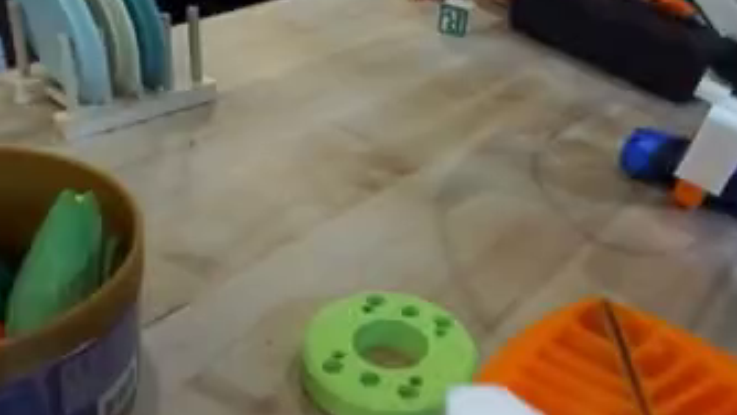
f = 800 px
Input: How far off is point (x=607, y=93) from whoever took this picture, in m? A rough figure will do.
Output: It's 0.77 metres away.
Input: does point (x=153, y=338) sit closer to the lens than point (x=702, y=3) does
Return a boolean.
Output: True
Input: Say the depth of point (x=393, y=354). Use m. A rough figure will do.
Output: About 0.41 metres from the camera.
Input: Work out how far point (x=524, y=18) is from the camera's viewpoint. Use m. A rough figure will do.
Output: 0.87 metres from the camera.
Input: How far into the scene is point (x=526, y=226), counting from the camera, in m? A rough figure will do.
Output: Around 0.54 metres.
Input: Along the viewing direction, how far away is point (x=365, y=327), in m? A rough figure will do.
Output: Point (x=365, y=327) sits about 0.41 metres away.
Input: How far off is point (x=702, y=3) from point (x=153, y=338), in m? A rough figure will do.
Output: Roughly 0.40 metres in a straight line.
Input: how far away is point (x=365, y=327) from point (x=526, y=226)
Use m. A rough figure will do.
Output: I get 0.18 metres.
